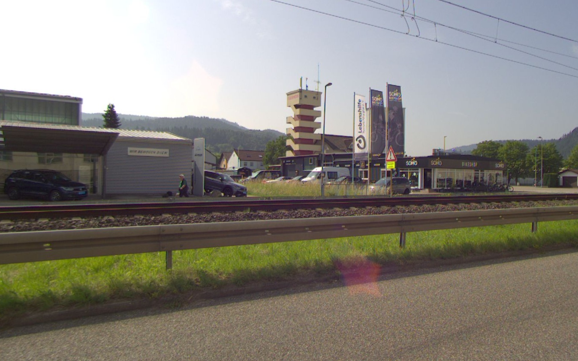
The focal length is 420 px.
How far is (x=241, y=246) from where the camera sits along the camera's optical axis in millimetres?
6546

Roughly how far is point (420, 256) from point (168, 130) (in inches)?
1227

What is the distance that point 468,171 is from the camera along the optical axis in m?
54.3

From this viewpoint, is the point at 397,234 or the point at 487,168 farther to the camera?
the point at 487,168

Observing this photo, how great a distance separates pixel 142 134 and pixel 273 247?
79.9 feet

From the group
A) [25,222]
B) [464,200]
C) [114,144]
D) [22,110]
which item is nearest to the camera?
[25,222]

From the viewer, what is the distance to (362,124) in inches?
1552

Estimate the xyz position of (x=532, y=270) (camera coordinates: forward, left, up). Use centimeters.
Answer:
(641, -371, -132)

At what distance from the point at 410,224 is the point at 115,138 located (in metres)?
25.1

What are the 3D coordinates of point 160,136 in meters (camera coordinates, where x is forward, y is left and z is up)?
(29.52, 8.94, 2.94)

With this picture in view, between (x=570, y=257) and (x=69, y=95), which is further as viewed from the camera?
(x=69, y=95)

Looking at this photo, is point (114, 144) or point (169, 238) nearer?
point (169, 238)

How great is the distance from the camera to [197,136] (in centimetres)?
2866

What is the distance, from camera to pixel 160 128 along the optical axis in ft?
117

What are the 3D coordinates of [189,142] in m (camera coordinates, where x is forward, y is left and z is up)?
(30.68, 7.22, 2.65)

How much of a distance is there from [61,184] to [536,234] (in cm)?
2207

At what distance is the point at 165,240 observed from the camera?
201 inches

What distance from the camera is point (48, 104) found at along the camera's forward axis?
3721 centimetres

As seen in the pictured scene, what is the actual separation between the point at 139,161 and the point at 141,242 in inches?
1002

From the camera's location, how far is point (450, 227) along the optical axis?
9.47 metres

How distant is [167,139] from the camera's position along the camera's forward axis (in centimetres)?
2982

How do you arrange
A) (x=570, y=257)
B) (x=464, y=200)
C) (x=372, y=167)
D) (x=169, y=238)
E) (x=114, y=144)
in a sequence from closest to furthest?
(x=169, y=238) → (x=570, y=257) → (x=464, y=200) → (x=114, y=144) → (x=372, y=167)

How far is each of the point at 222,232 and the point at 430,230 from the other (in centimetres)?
512
